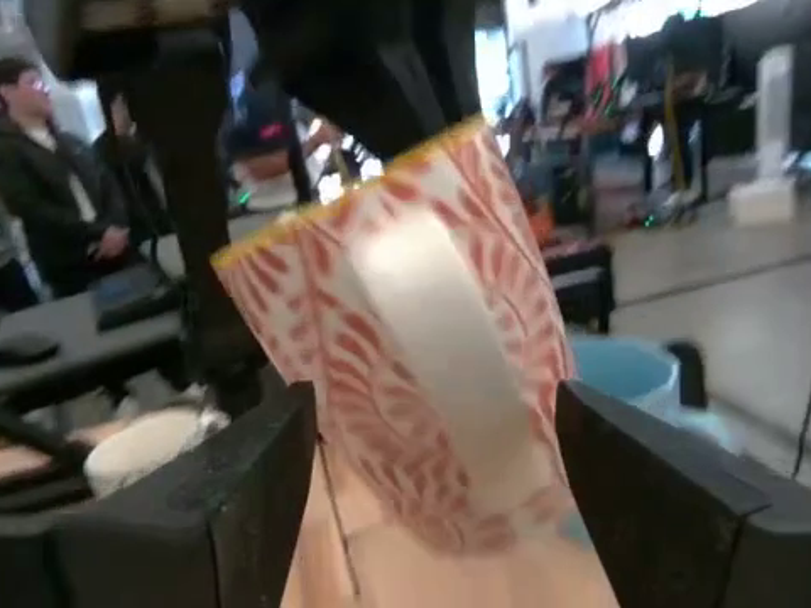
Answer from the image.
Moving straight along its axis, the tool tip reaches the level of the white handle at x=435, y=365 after 1.5 cm.
